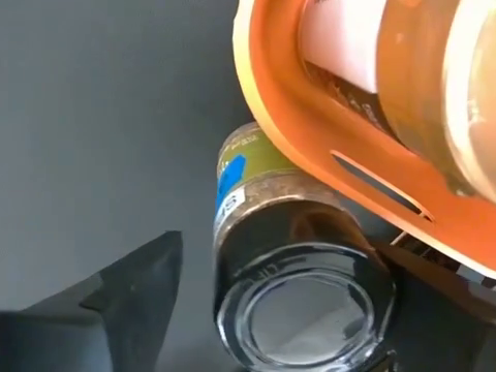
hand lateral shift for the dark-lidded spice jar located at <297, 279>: 0.1 inches right
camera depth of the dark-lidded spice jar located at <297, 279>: 3.0 inches
